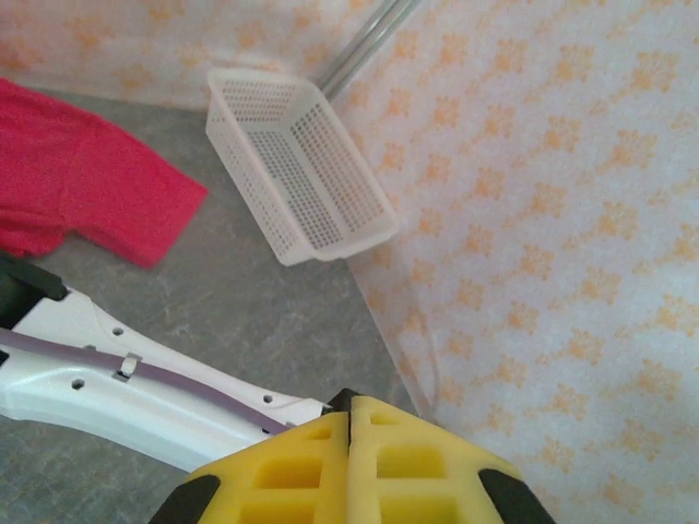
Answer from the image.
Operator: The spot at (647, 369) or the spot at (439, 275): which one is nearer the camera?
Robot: The spot at (647, 369)
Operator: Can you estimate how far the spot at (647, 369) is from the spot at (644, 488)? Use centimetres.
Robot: 17.6 centimeters
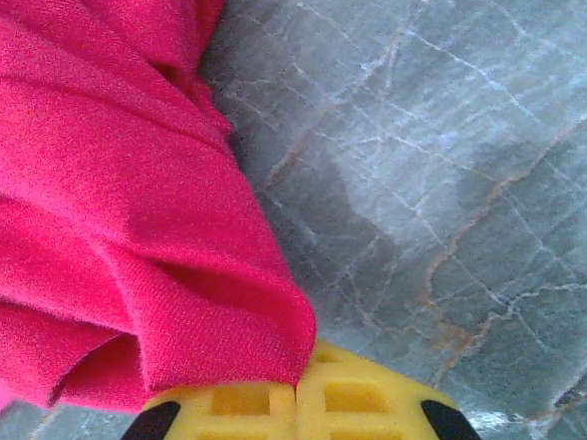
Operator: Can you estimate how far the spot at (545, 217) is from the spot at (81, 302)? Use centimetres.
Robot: 10.7 centimeters
